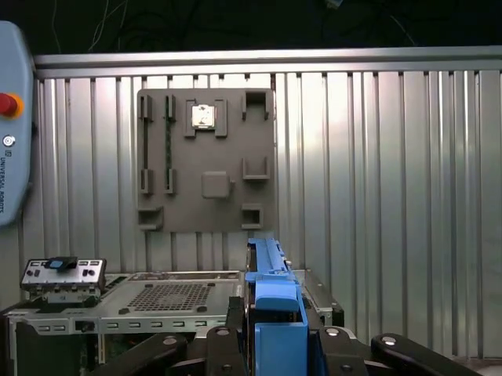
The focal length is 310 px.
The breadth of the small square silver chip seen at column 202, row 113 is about 3 centimetres.
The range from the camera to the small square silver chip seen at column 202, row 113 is 46 centimetres.
